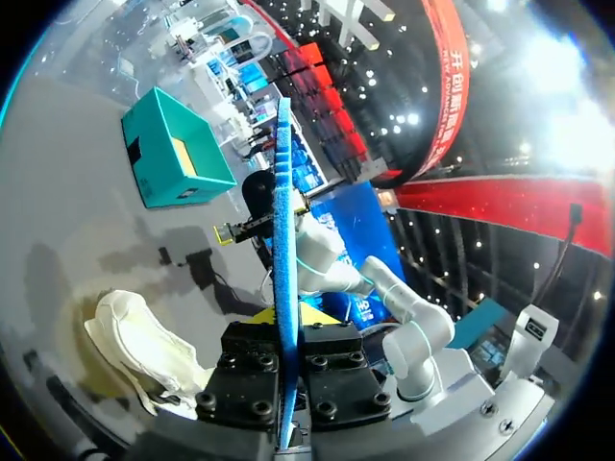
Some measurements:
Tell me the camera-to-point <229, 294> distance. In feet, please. Point <229, 294> sits about 2.0 feet away.
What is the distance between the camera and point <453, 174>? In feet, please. Maybe 13.2 feet.
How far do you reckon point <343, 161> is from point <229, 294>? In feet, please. Around 22.4 feet, point to point.
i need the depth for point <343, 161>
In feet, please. Close to 22.0 feet.
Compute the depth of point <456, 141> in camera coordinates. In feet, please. Estimated at 11.3 feet.
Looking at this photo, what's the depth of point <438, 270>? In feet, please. Roughly 19.5 feet.
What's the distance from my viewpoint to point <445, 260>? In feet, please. Around 18.0 feet.
